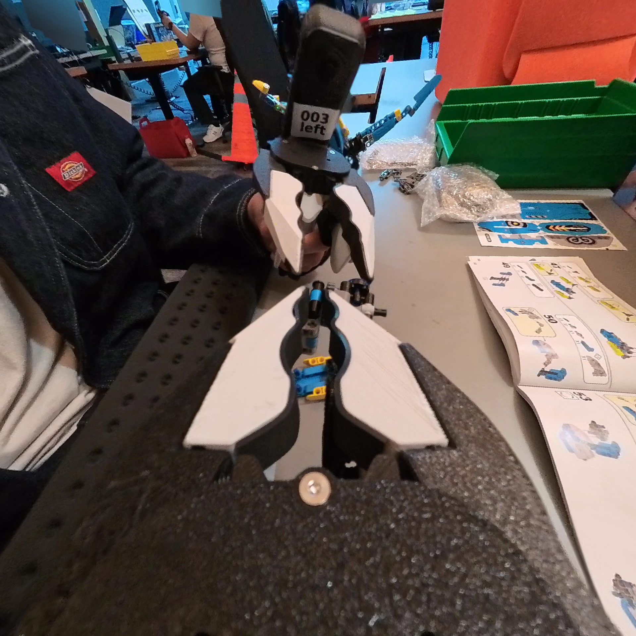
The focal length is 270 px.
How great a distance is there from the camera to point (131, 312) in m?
0.346

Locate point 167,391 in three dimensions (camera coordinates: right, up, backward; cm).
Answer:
(-13.0, -6.3, -23.1)

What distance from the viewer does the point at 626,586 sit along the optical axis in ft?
0.499

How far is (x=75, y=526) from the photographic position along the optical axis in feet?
0.563

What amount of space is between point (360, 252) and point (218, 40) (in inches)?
132.20

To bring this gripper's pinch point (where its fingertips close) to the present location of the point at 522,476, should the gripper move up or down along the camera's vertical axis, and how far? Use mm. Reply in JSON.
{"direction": "down", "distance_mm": 49}

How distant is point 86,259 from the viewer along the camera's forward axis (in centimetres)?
27.2

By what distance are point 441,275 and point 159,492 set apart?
349mm

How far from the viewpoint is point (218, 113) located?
3.124 m

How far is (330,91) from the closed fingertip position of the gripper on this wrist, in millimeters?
171

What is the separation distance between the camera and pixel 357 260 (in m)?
0.185

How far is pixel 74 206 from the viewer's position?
0.261 metres

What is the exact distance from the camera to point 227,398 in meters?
0.074

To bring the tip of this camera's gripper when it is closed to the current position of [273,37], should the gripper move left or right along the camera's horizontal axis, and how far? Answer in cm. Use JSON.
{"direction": "left", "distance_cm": 19.0}

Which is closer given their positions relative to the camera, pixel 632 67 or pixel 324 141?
pixel 324 141

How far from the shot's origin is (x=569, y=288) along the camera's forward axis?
0.949 ft

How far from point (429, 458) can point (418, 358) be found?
0.034m

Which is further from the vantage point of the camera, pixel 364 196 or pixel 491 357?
pixel 491 357

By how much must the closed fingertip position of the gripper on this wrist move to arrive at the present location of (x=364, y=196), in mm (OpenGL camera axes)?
(40, 86, -71)

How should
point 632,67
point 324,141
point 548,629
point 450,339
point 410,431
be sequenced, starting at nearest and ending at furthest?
1. point 548,629
2. point 410,431
3. point 324,141
4. point 450,339
5. point 632,67

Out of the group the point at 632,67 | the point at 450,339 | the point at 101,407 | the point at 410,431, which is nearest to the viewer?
the point at 410,431

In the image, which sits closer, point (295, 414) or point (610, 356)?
point (295, 414)

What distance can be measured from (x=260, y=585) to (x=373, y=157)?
25.26 inches

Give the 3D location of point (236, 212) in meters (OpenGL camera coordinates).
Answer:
(-0.101, 0.130, -0.329)

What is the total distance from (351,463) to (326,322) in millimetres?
137

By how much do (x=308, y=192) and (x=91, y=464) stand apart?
274 mm

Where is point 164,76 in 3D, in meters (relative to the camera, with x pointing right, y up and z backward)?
(-1.936, 3.058, -3.372)
